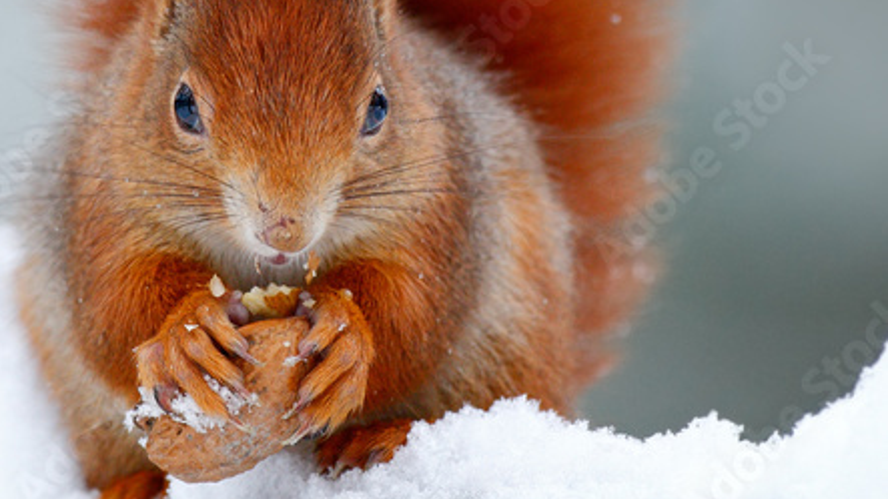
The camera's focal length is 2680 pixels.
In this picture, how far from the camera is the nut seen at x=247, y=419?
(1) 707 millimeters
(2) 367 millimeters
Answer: 2
